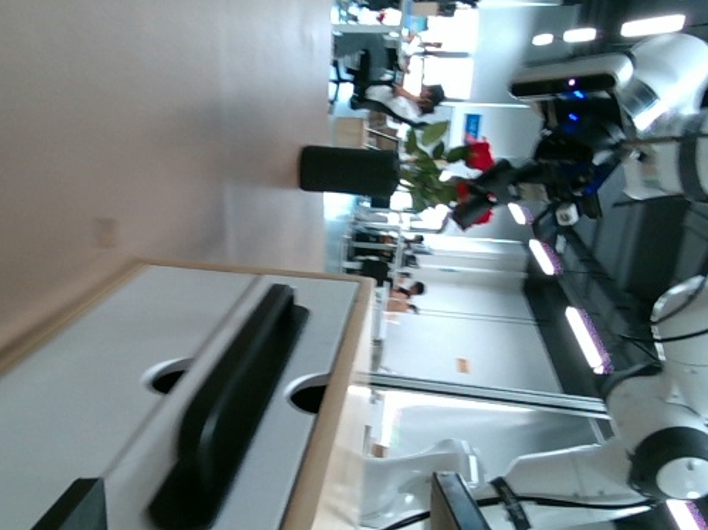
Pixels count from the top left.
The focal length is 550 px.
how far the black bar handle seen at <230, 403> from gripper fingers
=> That's about 9.8 cm.
